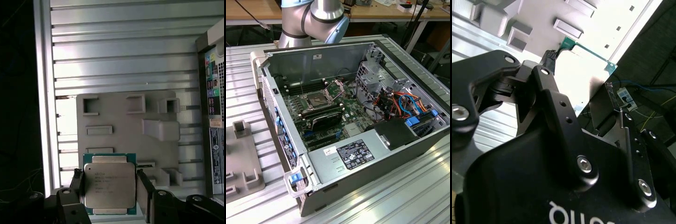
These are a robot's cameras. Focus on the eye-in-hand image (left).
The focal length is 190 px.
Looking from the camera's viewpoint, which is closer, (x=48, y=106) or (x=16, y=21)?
(x=48, y=106)

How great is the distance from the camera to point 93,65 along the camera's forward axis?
0.408m

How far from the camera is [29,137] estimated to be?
47.32 inches

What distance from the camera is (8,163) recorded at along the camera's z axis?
1.189 metres

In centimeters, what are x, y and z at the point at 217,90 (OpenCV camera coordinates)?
(20.3, -4.1, 37.2)

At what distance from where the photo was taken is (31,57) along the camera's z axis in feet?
3.981

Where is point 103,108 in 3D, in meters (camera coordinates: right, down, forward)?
(-0.019, -0.007, 0.401)

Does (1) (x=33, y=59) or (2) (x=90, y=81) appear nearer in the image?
(2) (x=90, y=81)

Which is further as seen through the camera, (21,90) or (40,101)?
(21,90)

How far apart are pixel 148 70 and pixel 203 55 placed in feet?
0.379

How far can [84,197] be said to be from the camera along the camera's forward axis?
0.483 ft

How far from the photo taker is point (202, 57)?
1.325 ft

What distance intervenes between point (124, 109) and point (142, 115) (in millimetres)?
42

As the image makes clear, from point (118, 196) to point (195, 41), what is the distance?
1.258ft

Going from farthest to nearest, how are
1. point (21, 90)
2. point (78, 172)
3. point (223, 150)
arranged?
1. point (21, 90)
2. point (223, 150)
3. point (78, 172)

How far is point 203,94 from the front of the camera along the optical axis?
404 mm

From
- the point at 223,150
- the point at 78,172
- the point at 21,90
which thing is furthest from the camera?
the point at 21,90

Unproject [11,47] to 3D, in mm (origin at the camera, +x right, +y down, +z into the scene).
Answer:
(-681, -439, 1205)

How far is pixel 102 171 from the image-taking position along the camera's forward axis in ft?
0.486

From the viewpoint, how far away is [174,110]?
38.3cm

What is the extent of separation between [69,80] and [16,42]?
41.45 inches

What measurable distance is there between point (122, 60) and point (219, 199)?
1.167 ft

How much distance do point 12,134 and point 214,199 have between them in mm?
1189
